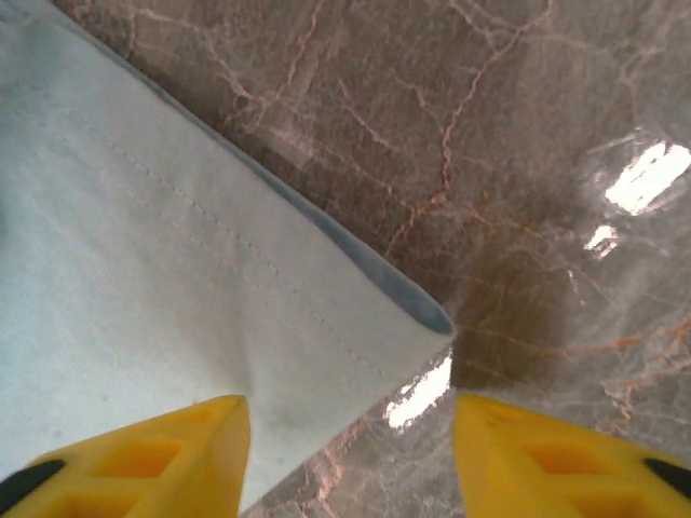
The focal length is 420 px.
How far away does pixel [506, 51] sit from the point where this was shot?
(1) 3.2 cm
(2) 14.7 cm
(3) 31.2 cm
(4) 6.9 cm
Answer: (4)
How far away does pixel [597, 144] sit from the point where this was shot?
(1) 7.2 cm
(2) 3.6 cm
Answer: (1)
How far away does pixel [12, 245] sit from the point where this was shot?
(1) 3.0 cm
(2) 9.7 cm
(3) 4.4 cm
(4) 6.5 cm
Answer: (2)
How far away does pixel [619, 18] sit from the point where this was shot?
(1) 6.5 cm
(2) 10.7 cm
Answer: (1)
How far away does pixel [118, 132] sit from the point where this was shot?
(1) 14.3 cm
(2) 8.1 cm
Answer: (2)
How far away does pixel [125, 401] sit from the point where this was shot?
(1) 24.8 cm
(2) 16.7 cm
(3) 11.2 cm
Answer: (3)
